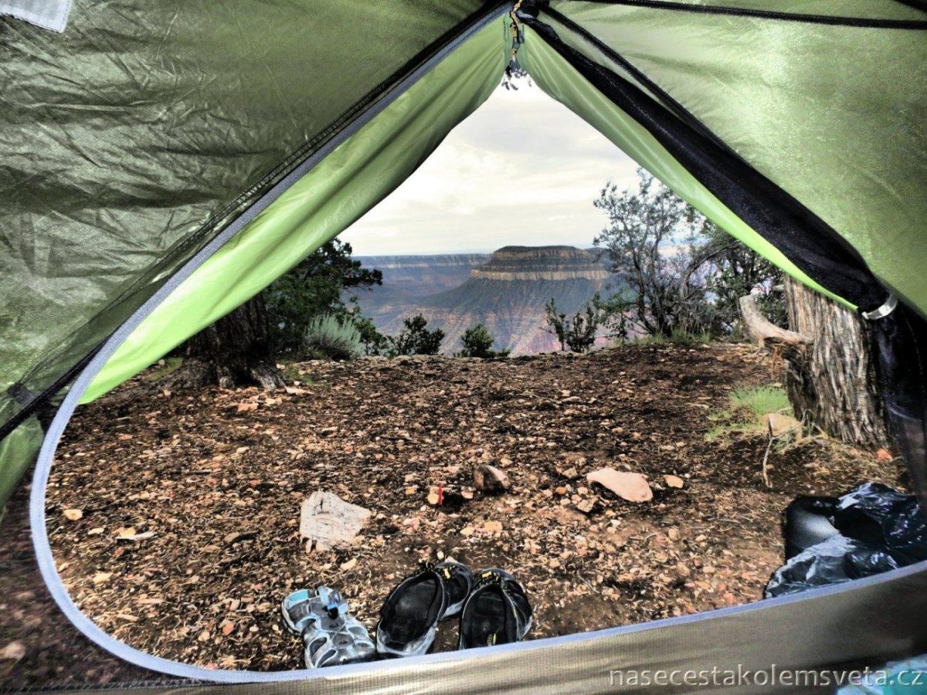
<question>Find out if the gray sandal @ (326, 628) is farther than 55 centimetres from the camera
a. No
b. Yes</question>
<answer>b</answer>
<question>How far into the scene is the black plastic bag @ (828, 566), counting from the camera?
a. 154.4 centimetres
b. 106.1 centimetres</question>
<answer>b</answer>
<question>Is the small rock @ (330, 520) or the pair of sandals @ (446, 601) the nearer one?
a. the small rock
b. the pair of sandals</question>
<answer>b</answer>
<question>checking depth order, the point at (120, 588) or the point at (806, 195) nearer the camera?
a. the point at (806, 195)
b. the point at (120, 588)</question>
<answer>a</answer>
